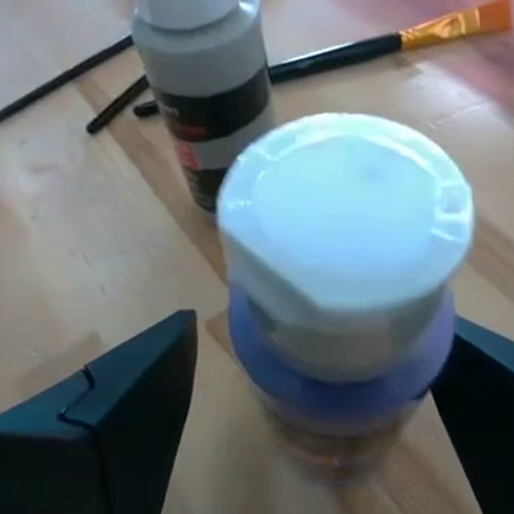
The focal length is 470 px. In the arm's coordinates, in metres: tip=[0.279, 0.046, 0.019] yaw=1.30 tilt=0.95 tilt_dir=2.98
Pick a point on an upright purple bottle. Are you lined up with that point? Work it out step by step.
Upright purple bottle: at (343, 306)
Spot straight below the gripper: (320, 331)
Error right in the picture: about 0.006 m
Error up in the picture: about -0.020 m, after correcting for the viewing angle (in raw pixels, the point is above the landing spot)
Picture right, in the arm's axes = (cos(yaw), sin(yaw)) = (cos(1.30), sin(1.30)) = (0.267, 0.964)
Picture up, in the arm's axes = (-sin(yaw), cos(yaw)) = (-0.964, 0.267)
Move = error right * picture right + error up * picture up = 0.006 * (0.267, 0.964) + (-0.020) * (-0.964, 0.267) = (0.021, 0.000) m
Target = tip + move = (0.279, 0.046) + (0.021, 0.000) = (0.300, 0.046) m
Distance to move = sqrt(0.021^2 + 0.000^2) = 0.021 m
Lined up (within 0.02 m)? 0.021 >= 0.02, so no
